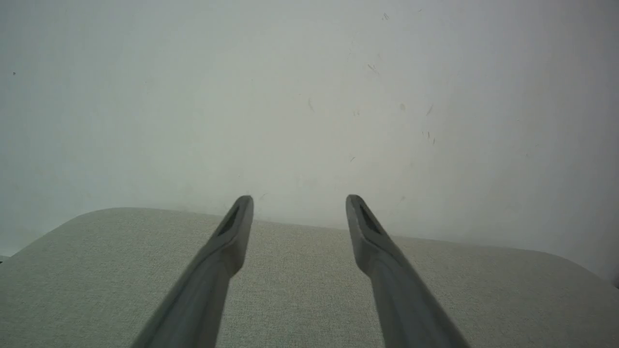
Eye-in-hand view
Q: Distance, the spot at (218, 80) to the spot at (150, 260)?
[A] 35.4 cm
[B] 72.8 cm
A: A
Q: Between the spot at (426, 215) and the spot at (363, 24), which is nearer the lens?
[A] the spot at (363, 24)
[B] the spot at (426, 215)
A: A
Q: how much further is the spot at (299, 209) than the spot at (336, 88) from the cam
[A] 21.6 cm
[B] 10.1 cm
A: B
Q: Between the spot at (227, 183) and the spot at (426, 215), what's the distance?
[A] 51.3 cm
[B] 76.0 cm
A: A
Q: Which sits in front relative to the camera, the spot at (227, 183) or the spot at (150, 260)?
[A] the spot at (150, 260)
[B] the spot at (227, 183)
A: A
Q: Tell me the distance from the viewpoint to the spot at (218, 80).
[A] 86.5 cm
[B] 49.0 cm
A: B
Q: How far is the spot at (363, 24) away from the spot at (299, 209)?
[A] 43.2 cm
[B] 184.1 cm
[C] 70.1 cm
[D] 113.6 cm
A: A
